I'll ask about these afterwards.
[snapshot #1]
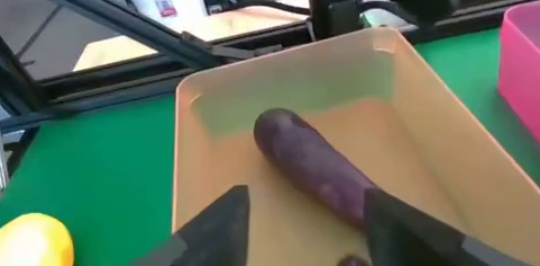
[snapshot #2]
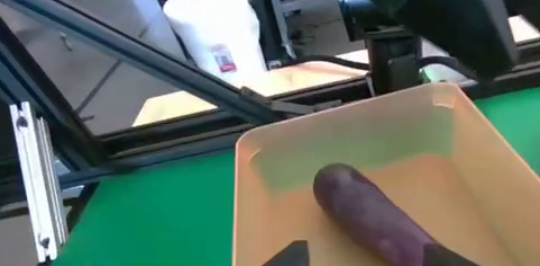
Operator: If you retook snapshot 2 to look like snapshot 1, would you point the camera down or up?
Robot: down
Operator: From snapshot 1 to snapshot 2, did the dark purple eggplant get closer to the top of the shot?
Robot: no
